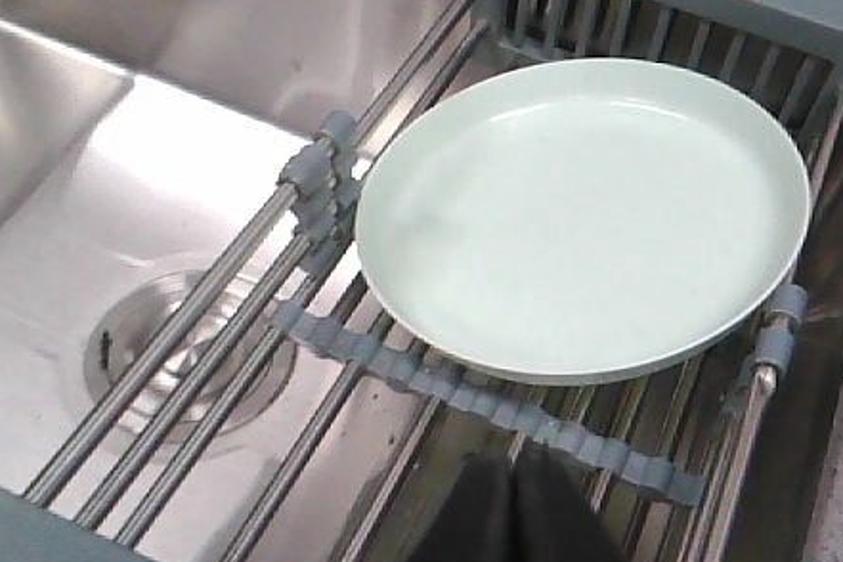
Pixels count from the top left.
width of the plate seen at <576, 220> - 7 in
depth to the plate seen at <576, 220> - 16 in
